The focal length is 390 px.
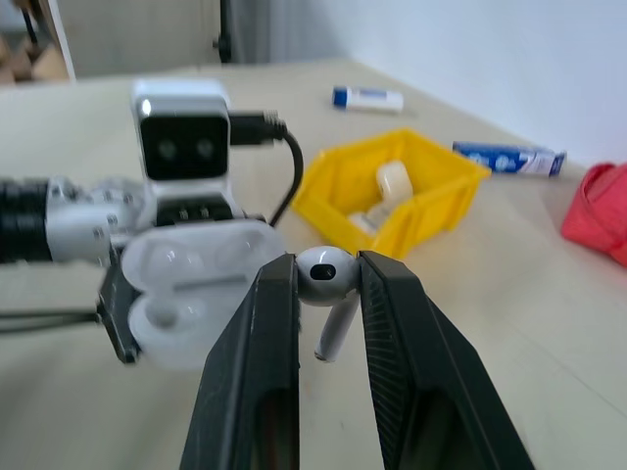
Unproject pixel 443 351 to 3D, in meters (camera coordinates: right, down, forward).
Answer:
(0.022, 0.019, 0.064)

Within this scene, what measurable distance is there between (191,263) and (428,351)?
0.287ft

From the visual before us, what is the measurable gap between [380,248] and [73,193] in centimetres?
23.2

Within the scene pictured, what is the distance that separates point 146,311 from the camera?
0.405ft

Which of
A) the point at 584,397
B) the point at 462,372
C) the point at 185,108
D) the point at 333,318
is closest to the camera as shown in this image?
the point at 462,372

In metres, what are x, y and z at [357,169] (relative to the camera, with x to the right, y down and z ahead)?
(0.052, -0.069, 0.412)

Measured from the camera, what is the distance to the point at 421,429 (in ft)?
0.20

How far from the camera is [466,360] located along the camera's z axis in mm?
64

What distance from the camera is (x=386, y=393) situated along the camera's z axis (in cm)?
7.0

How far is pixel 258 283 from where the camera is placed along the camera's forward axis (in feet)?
0.25

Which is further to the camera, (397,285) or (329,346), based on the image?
(329,346)

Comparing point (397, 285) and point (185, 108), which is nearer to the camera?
point (397, 285)

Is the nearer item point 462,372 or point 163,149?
point 462,372

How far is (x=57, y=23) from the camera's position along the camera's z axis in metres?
0.81

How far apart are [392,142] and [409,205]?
5.26 inches

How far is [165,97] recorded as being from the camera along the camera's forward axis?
0.17 metres

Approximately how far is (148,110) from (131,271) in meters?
0.08

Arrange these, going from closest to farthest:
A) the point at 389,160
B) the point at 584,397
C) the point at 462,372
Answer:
the point at 462,372, the point at 584,397, the point at 389,160

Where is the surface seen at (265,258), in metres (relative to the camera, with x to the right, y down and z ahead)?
(-0.015, 0.009, 0.133)

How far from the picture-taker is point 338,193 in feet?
1.34

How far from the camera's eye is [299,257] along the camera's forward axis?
101 millimetres

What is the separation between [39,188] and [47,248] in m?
0.04
